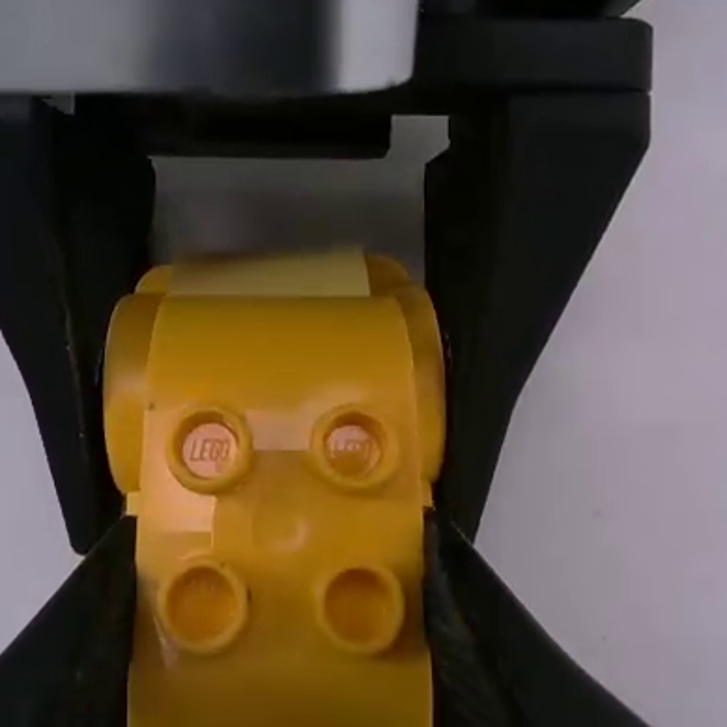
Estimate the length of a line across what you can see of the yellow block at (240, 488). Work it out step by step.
Actual span ≈ 4.2 cm
Opposite edges: (118, 488), (430, 488)
Apparent span = 430 - 118 = 312 px
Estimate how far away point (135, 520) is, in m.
0.088
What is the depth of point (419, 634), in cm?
8.0
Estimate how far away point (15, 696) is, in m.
0.056
